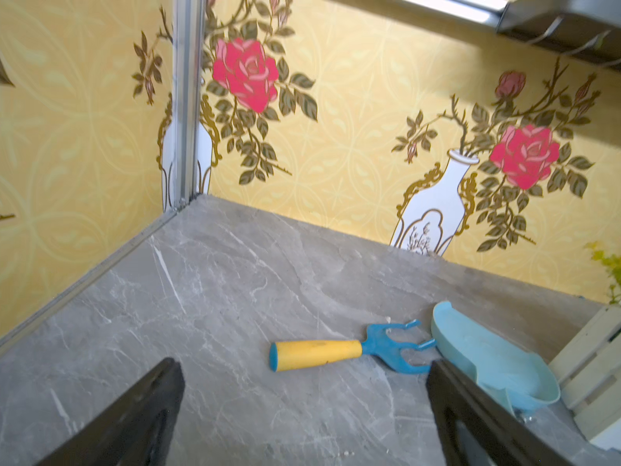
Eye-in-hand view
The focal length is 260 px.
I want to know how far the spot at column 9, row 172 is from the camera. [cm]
I'd estimate 22.9 cm.

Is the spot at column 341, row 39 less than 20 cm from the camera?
No.

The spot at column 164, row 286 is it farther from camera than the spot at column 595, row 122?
No.

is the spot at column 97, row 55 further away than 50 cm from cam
No.

